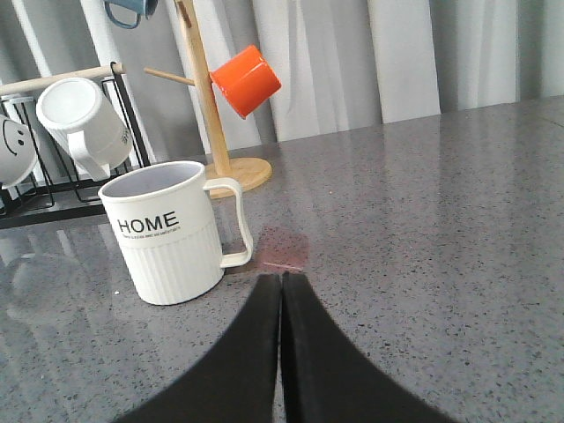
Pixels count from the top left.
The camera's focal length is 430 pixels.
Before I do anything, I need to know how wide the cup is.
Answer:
approximately 0.101 m
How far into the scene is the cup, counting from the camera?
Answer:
approximately 0.323 m
